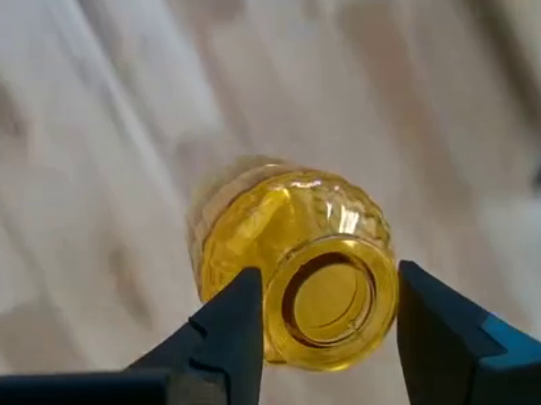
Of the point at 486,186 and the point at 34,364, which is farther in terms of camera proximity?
the point at 486,186

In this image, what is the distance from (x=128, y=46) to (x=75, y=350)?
178 millimetres

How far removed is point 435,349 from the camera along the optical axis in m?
0.073

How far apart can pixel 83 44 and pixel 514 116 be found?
0.265m

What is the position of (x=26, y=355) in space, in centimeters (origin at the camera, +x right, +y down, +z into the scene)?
(-13.9, 8.8, 24.5)

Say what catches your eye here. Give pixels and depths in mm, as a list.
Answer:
- yellow vase (303, 267): 100 mm

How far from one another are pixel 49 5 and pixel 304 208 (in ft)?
0.735

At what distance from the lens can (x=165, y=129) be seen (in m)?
0.251

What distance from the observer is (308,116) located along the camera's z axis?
0.846 ft

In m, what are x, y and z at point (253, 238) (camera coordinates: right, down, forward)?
(-0.004, 0.009, 0.108)

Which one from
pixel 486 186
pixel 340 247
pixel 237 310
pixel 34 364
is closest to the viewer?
pixel 237 310

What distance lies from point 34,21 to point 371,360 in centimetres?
28.0

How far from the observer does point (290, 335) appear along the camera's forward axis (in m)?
0.102

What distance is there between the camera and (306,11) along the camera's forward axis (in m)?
0.258

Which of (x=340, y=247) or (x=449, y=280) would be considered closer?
(x=340, y=247)

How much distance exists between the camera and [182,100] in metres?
0.252

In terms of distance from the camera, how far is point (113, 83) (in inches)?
9.81

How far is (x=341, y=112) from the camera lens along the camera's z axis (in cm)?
25.9
